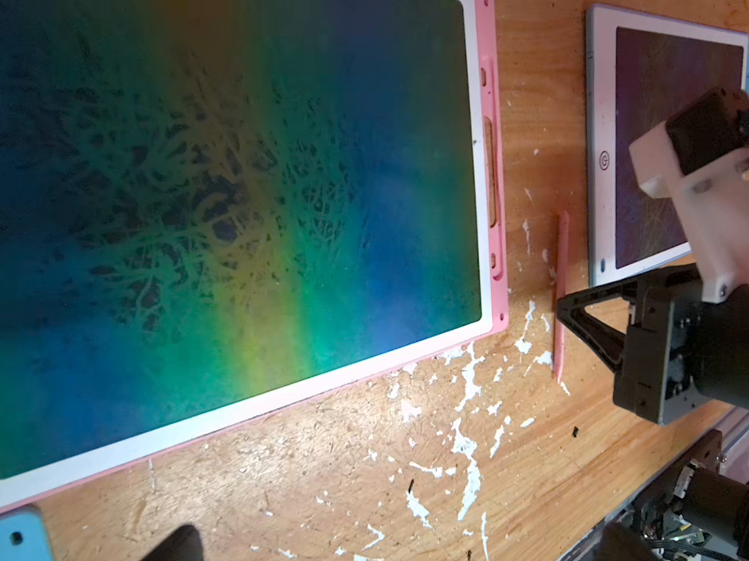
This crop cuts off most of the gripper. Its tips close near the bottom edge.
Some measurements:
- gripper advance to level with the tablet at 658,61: 310 mm
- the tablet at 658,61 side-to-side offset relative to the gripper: 209 mm right
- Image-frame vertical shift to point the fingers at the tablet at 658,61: up
